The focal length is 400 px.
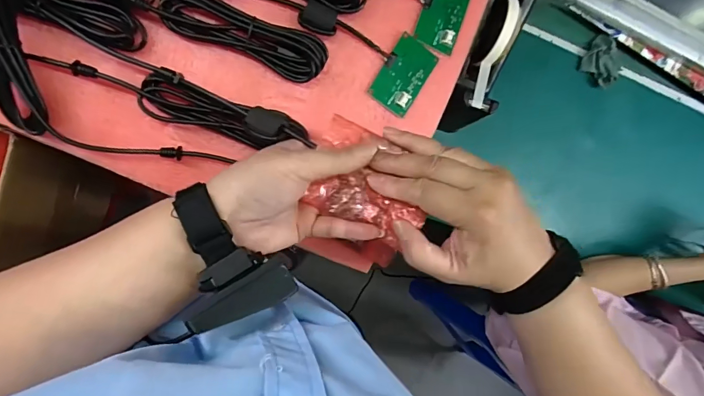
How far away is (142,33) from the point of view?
0.34 meters

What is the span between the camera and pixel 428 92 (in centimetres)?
40.3

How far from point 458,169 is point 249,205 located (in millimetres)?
142

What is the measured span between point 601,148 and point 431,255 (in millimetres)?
500

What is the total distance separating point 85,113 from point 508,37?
1.483 ft

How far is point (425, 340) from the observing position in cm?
140.8

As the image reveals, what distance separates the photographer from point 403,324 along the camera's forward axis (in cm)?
141.3

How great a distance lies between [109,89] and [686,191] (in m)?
0.82

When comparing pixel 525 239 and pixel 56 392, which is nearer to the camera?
pixel 56 392

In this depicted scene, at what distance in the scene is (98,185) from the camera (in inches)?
25.28

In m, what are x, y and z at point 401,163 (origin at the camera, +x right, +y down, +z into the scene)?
(0.035, -0.024, 0.281)

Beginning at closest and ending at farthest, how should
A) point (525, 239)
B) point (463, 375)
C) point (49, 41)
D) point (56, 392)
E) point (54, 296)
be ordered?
point (56, 392), point (54, 296), point (525, 239), point (49, 41), point (463, 375)

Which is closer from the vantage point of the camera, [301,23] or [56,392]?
[56,392]

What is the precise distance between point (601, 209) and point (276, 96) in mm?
558

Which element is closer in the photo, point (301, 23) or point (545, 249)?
point (545, 249)

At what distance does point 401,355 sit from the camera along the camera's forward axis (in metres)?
1.42

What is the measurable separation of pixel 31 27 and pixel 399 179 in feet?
1.10

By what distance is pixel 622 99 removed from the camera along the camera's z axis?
2.004 feet

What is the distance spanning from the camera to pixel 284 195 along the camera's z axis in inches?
10.67

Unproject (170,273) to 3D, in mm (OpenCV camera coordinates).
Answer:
(-119, 49, 254)

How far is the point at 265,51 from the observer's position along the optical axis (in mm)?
361

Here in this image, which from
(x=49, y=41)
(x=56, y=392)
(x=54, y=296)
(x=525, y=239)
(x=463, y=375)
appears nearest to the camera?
(x=56, y=392)

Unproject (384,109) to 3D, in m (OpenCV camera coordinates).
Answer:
(0.032, -0.087, 0.394)
